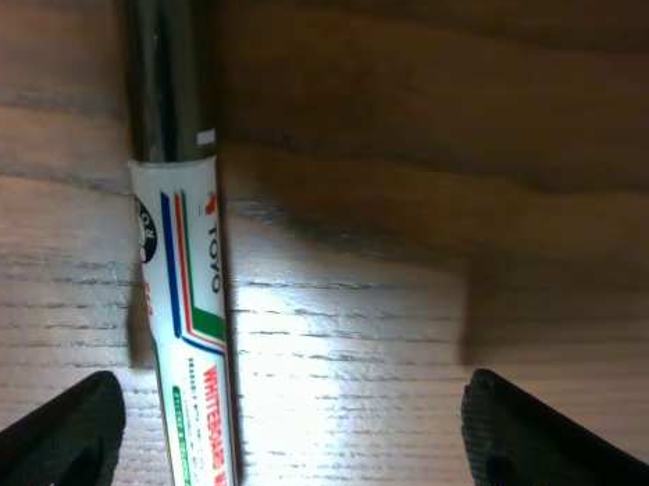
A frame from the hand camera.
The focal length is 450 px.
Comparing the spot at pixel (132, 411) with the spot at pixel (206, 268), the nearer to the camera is the spot at pixel (206, 268).
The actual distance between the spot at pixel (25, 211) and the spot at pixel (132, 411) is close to 5.4 centimetres.
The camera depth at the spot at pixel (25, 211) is 8.8 centimetres.
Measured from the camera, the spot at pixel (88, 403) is 7.7 centimetres away.
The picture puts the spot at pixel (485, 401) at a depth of 8.8 centimetres.
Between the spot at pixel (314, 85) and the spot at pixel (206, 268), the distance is 3.9 centimetres.
